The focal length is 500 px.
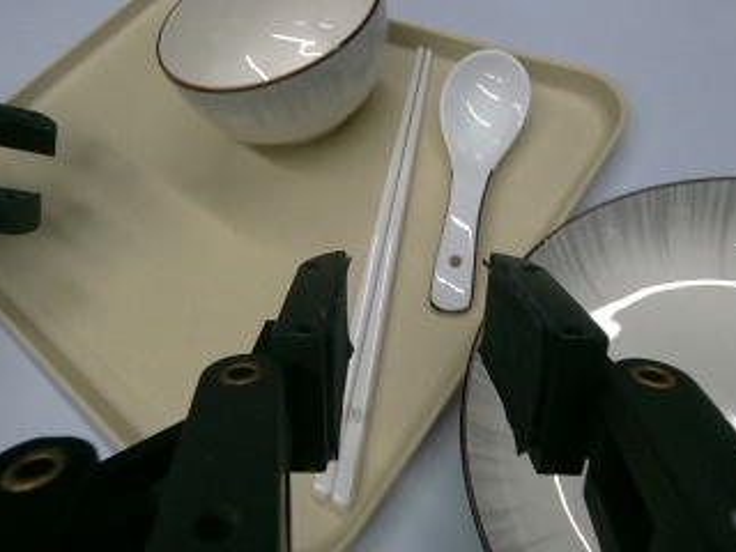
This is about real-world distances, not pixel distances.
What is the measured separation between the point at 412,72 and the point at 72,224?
236 mm

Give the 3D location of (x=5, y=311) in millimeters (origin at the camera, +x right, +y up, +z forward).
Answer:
(-210, -21, 289)

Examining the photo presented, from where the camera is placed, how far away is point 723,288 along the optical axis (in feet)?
0.65

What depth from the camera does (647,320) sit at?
0.20 meters

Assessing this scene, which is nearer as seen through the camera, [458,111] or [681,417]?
[681,417]

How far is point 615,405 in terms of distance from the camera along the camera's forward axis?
6.8 centimetres

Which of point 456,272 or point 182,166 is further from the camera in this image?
point 182,166

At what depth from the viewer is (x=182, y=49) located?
27.0cm

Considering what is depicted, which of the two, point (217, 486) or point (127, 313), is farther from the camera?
point (127, 313)

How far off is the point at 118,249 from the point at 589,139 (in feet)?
0.89

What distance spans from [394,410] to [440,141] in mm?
149

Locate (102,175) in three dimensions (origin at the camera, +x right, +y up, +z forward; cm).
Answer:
(-17.9, 6.7, 33.7)

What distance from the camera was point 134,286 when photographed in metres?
0.28

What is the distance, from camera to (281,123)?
25.1 cm

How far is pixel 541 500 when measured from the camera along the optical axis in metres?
0.18

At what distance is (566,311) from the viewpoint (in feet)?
0.27

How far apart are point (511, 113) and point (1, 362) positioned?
0.31 metres
